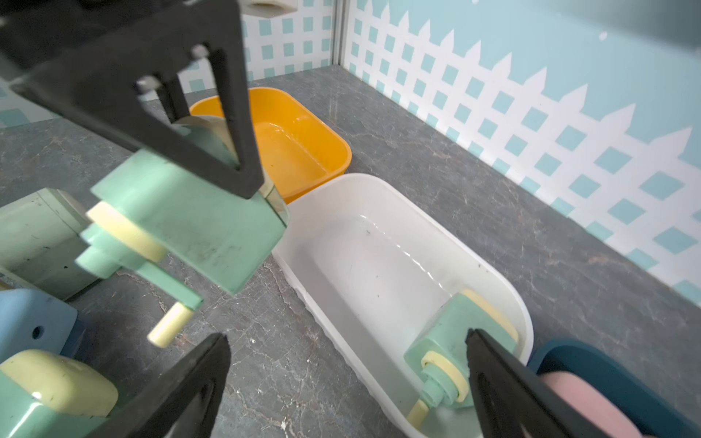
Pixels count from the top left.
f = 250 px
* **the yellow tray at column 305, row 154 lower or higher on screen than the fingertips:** Higher.
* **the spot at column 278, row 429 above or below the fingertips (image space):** Below.
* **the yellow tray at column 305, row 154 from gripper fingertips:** 14 inches.
